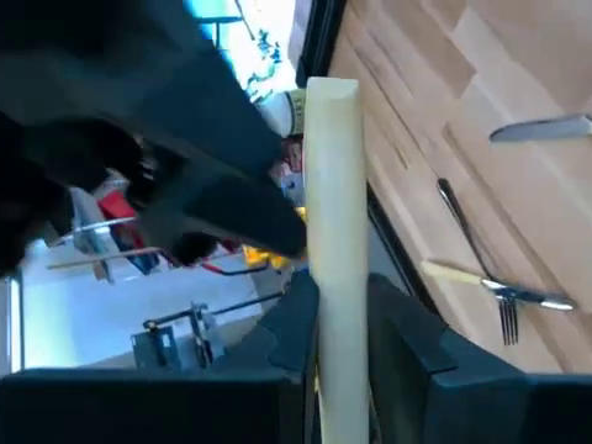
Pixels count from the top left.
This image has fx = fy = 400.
Query: whether the surface at column 260, row 324 is farther from the viewer than the surface at column 105, row 236
Result: No
Query: What's the depth of the surface at column 447, row 98 in this frame? Reply in plain English.
Result: Measured from the camera, the surface at column 447, row 98 is 0.467 m away.
Query: At what distance from the camera does the surface at column 230, row 306 appear? Reply in plain English.
Result: The surface at column 230, row 306 appears at a camera distance of 4.167 m.
Query: Give me the direct distance from the surface at column 105, row 236 to the surface at column 447, row 98. Reply in plain English.
Result: The segment joining the surface at column 105, row 236 and the surface at column 447, row 98 has a length of 3.834 m.
Query: in the picture how much farther away the surface at column 78, row 95 is than the surface at column 307, row 324
Reply in plain English.
Result: In this image, the surface at column 78, row 95 is behind the surface at column 307, row 324 by roughly 0.038 m.
Query: Estimate the real-world distance between the surface at column 78, row 95 and the surface at column 307, row 324. Reply in plain English.
Result: A straight line from the surface at column 78, row 95 to the surface at column 307, row 324 would be 0.091 m long.
Query: What distance separates the surface at column 154, row 38 from the camera? Reply in plain English.
Result: Along the camera's viewing axis, the surface at column 154, row 38 is 0.113 m out.
Query: What's the spatial distance between the surface at column 260, row 324 and the surface at column 154, row 38? Reply in plain English.
Result: The direct distance between the surface at column 260, row 324 and the surface at column 154, row 38 works out to 0.087 m.
